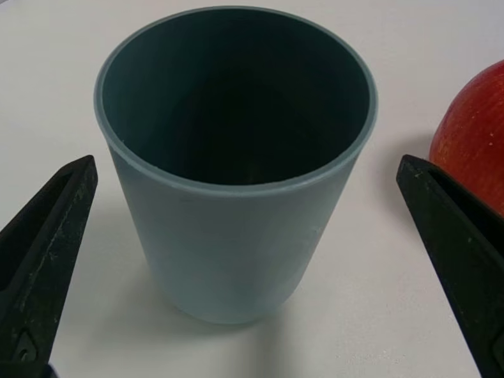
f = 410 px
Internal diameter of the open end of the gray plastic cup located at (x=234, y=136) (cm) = 6.4
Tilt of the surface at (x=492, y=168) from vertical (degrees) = 7
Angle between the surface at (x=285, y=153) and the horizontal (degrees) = 89
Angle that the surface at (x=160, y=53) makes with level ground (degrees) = 87
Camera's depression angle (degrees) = 54
